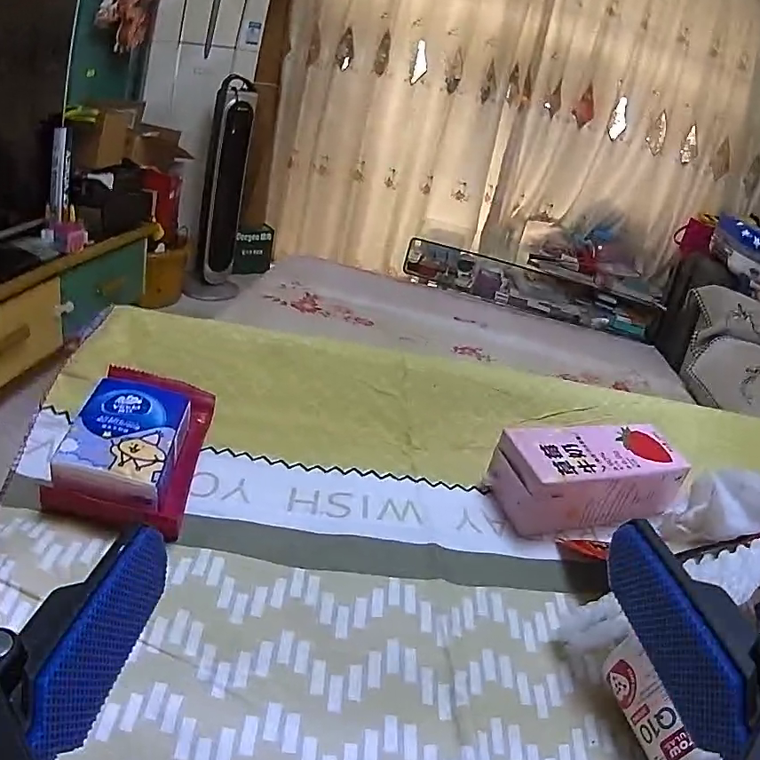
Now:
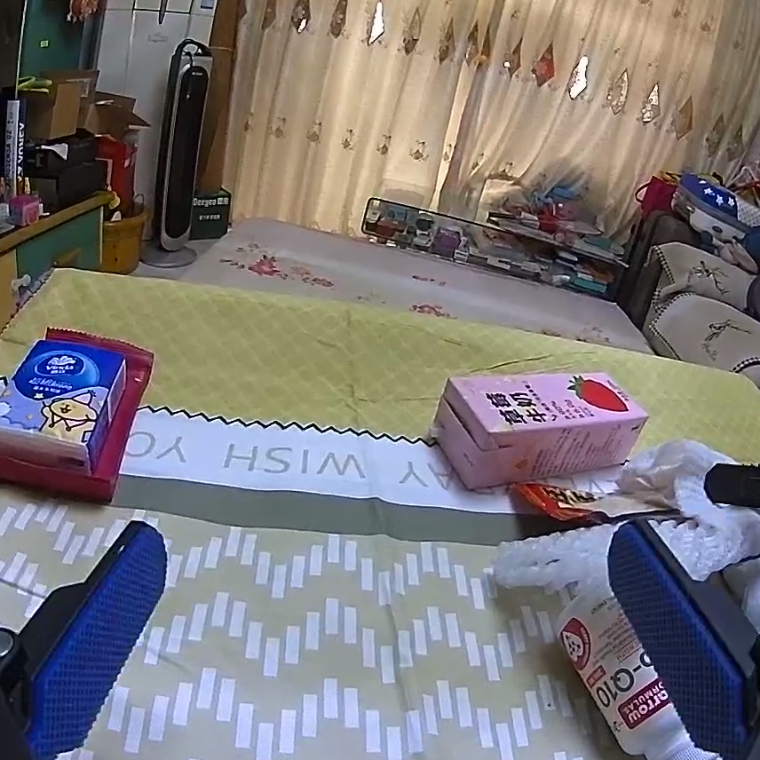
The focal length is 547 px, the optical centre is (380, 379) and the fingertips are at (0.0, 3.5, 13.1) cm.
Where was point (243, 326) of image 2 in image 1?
[299, 370]
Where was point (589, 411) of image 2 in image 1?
[636, 462]
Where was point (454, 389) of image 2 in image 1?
[509, 440]
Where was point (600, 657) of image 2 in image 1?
[645, 696]
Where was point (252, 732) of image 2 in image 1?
out of view
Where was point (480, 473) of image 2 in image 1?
[533, 521]
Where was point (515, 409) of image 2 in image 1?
[567, 460]
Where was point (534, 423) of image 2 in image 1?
[585, 473]
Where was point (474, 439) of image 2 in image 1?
[528, 488]
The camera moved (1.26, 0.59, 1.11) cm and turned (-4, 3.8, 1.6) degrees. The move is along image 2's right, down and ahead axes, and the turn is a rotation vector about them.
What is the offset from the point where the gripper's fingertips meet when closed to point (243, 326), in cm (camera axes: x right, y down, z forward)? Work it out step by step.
In image 1: (299, 370)
Lens distortion: too large to triangulate
Estimated depth ≈ 33.1 cm
Right of the camera ≈ -8.5 cm
Down from the camera ≈ -3.3 cm
Offset = (right, down, depth) − fingertips = (-8.5, -3.3, 33.1) − (0.0, 3.5, 13.1) = (-8.5, -6.8, 20.0) cm
Between the fingers? no
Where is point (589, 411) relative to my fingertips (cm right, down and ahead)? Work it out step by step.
In image 1: (636, 462)
Lens distortion: too large to triangulate
Estimated depth ≈ 28.8 cm
Right of the camera ≈ 11.6 cm
Down from the camera ≈ 1.8 cm
Offset = (right, down, depth) − fingertips = (11.6, 1.8, 28.8) − (0.0, 3.5, 13.1) = (11.6, -1.7, 15.7) cm
Between the fingers? no
